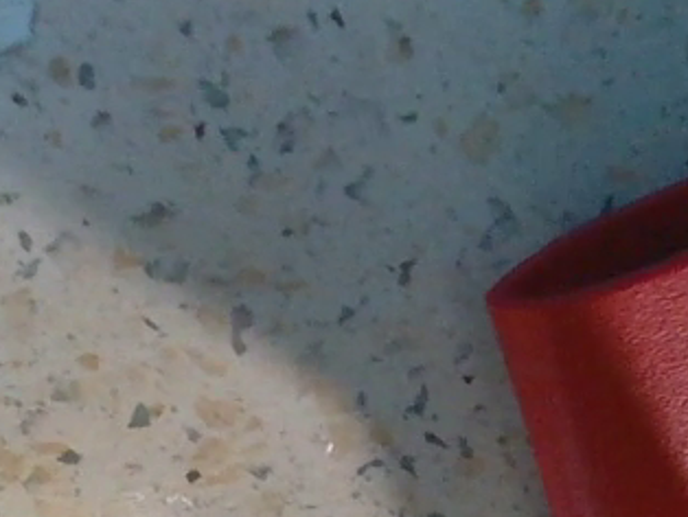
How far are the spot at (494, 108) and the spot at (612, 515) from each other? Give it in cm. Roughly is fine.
4 centimeters
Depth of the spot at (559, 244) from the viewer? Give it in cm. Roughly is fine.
8 centimeters
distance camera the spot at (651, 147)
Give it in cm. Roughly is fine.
9 centimeters
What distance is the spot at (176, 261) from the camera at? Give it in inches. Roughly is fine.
3 inches
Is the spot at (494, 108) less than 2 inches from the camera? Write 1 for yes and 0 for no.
0
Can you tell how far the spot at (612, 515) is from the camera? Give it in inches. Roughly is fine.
3 inches
